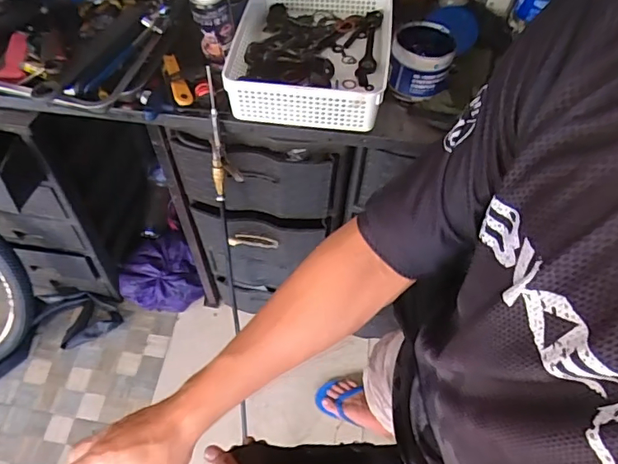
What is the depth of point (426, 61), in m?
0.768
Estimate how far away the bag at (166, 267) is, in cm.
153.1
